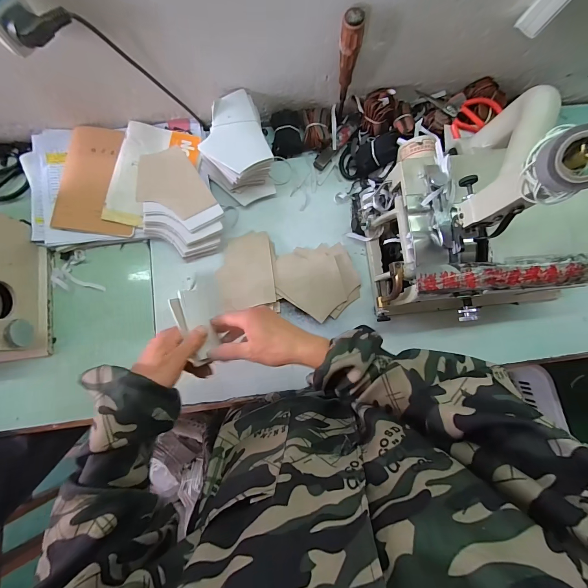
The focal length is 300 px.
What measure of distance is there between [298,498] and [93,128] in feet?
2.284

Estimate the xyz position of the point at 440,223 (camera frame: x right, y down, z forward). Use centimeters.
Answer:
(21.8, -10.5, 44.8)

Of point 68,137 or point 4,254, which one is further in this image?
point 68,137

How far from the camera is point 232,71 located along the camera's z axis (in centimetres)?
51.5

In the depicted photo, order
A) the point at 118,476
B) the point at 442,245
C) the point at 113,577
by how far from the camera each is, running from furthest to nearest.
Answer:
the point at 442,245 > the point at 118,476 > the point at 113,577

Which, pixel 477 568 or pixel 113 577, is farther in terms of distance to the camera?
pixel 113 577

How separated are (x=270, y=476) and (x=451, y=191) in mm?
457

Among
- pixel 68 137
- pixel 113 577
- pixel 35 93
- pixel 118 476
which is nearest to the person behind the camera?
pixel 113 577

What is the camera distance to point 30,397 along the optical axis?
20.80 inches

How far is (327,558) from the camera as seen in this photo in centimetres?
20.5

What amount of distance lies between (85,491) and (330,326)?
16.15 inches

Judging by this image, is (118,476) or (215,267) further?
(215,267)

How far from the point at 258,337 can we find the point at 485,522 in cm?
25.1

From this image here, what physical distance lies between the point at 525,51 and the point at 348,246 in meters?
0.457

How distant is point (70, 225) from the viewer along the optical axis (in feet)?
1.809

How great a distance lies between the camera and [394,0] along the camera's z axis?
16.41 inches

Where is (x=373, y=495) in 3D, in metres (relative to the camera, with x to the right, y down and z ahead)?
(0.066, 0.165, 0.247)

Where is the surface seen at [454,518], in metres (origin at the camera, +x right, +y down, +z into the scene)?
(0.107, 0.150, 0.201)

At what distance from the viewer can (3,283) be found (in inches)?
18.90

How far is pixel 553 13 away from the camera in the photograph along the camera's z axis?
405 millimetres

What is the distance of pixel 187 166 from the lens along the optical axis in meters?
0.517

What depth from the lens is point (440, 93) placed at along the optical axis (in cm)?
60.5

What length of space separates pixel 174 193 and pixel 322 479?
0.482m
